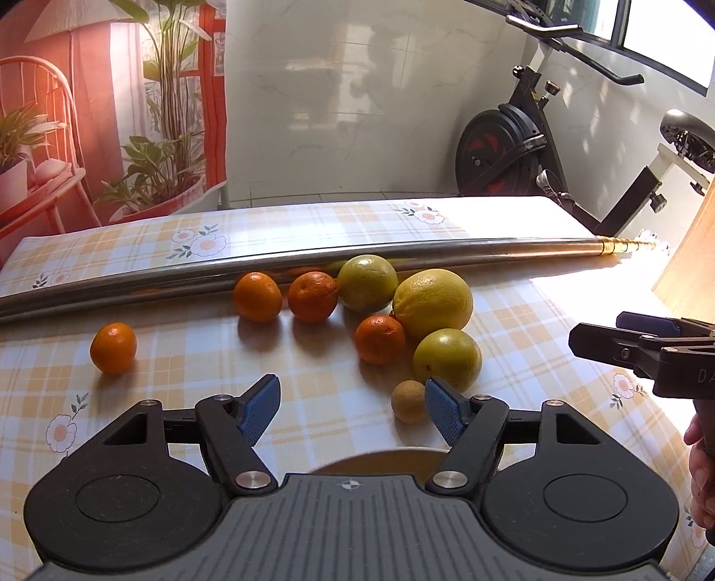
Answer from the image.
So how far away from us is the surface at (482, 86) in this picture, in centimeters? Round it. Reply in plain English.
The camera is separated from the surface at (482, 86) by 120 centimeters.
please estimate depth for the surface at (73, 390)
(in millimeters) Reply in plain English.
Relative to the camera, the surface at (73, 390) sits at a depth of 183 millimeters.
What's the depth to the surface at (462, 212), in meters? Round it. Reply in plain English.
Along the camera's viewing axis, the surface at (462, 212) is 0.44 meters out.
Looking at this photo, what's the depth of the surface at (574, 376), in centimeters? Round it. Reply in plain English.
The surface at (574, 376) appears at a camera distance of 25 centimeters.
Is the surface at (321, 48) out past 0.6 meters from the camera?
Yes
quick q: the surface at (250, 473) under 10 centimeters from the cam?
Yes
